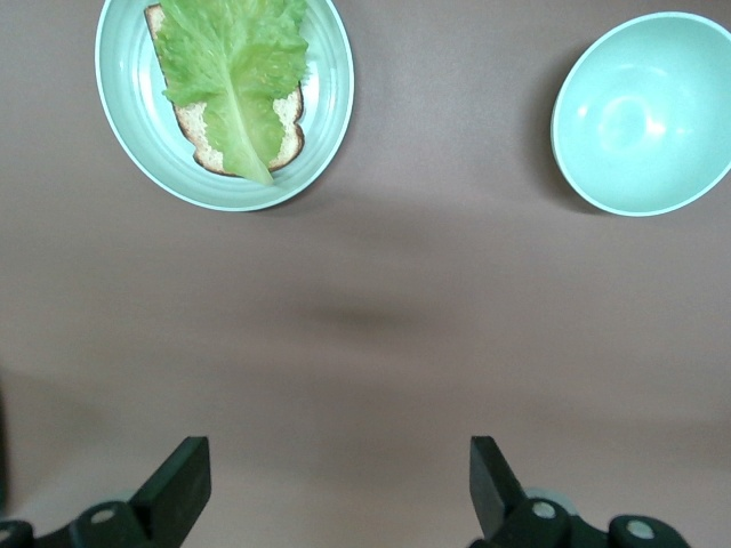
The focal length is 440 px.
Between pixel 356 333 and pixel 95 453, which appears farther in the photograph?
pixel 95 453

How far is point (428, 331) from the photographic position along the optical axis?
0.417m

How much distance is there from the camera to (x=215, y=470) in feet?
1.548

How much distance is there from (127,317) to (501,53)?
1.342ft

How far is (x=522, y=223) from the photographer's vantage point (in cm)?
38.5

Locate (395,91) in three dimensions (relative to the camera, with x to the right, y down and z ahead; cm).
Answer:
(2.2, -15.2, 35.9)

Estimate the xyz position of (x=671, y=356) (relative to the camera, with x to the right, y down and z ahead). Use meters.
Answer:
(0.286, 0.074, 0.416)

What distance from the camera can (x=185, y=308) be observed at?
0.420 metres

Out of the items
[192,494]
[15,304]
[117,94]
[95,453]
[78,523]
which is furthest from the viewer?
[95,453]

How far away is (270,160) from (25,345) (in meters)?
0.325

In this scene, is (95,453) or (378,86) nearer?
(378,86)

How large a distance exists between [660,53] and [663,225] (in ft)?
0.461

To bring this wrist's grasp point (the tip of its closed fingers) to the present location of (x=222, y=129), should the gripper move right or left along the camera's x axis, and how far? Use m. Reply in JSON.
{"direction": "left", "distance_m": 0.100}

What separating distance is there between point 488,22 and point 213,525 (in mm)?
568

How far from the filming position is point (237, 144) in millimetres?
327

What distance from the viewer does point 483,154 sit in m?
0.370

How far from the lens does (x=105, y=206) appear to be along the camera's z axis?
0.394m

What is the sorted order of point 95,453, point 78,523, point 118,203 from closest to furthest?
1. point 78,523
2. point 118,203
3. point 95,453

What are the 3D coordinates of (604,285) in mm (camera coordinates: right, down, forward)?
(214, 6, 399)

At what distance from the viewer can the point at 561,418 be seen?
439 millimetres

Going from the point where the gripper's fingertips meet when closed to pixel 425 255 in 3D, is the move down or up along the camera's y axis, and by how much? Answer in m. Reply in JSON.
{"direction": "up", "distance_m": 0.084}

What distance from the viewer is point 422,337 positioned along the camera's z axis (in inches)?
16.49

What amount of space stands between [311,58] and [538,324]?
0.998ft

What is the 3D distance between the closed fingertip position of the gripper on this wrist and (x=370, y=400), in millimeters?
282

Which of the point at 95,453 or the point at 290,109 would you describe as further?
the point at 95,453

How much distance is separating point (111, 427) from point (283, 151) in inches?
13.55

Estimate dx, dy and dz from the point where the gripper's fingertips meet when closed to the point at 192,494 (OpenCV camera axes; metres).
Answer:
(-0.044, 0.004, -0.029)
